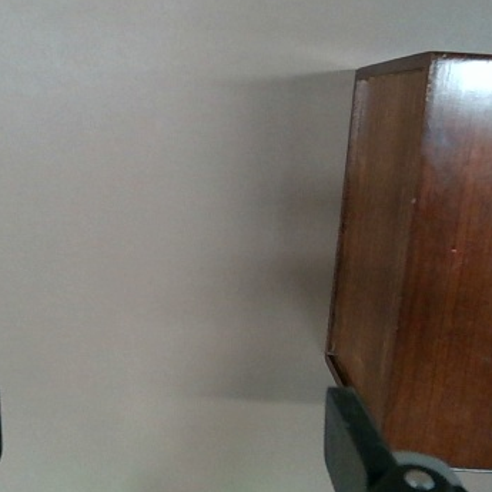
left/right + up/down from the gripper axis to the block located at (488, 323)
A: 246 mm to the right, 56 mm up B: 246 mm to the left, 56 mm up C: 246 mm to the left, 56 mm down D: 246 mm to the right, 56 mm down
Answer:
D
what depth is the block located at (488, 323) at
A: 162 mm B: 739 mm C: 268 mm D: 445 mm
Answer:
D
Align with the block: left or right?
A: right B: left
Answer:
A
